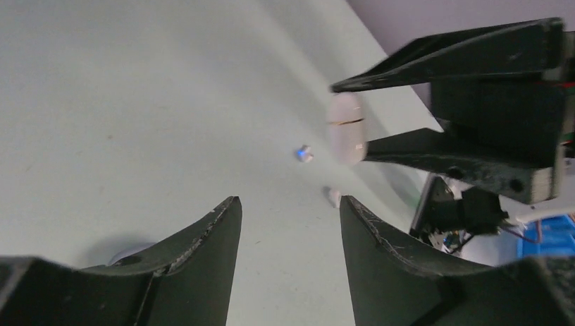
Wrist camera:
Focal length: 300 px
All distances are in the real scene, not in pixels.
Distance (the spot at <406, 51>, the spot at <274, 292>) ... 32 cm
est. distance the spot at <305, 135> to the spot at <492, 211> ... 34 cm
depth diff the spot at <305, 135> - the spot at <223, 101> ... 7 cm
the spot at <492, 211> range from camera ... 50 cm
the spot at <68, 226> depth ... 29 cm
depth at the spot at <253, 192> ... 41 cm
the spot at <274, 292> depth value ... 39 cm
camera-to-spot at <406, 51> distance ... 22 cm
